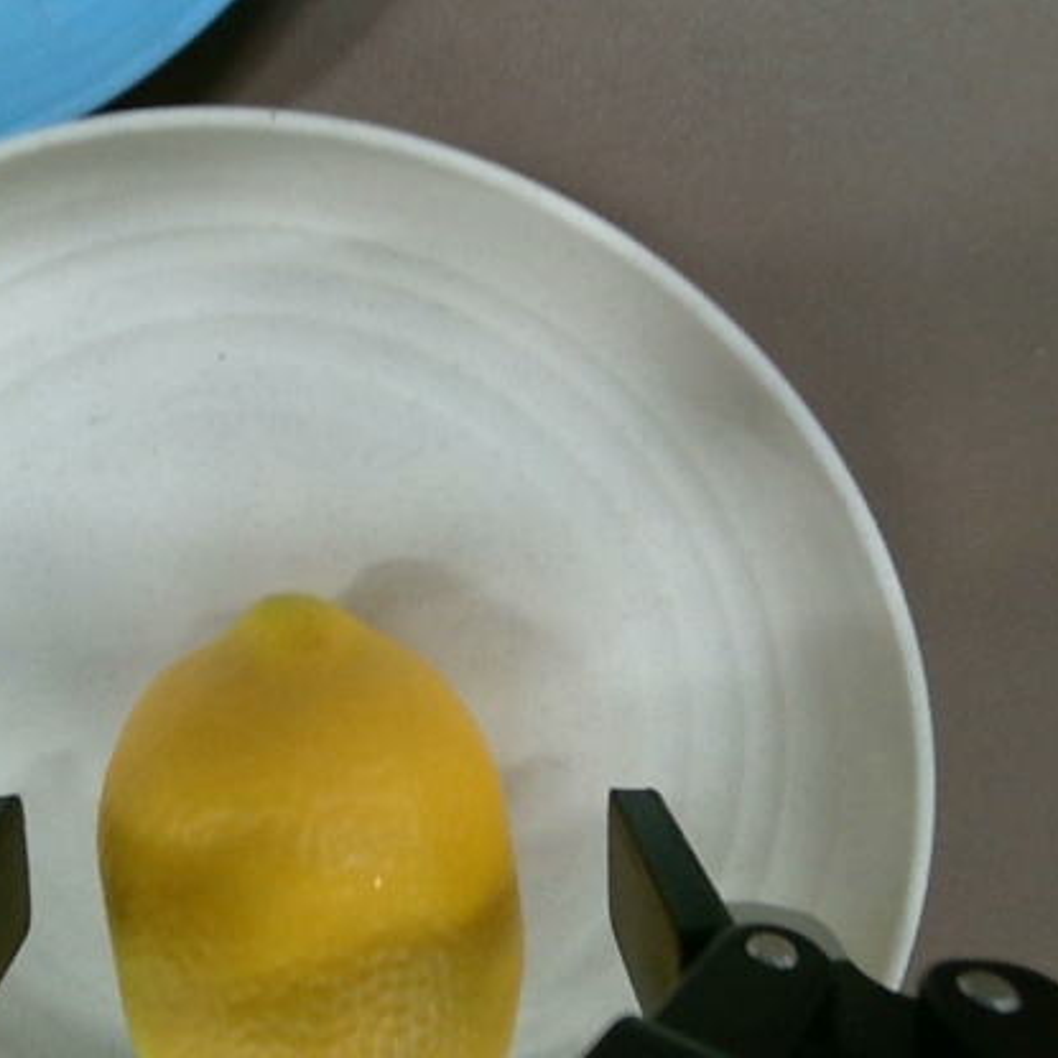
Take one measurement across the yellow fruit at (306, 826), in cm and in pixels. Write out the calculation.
True span ≈ 5.9 cm
Opposite edges: (100, 826), (508, 826)
Span in pixels = 508 - 100 = 408 px
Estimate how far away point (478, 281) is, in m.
0.15
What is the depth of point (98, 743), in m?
0.18
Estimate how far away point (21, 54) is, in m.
0.16
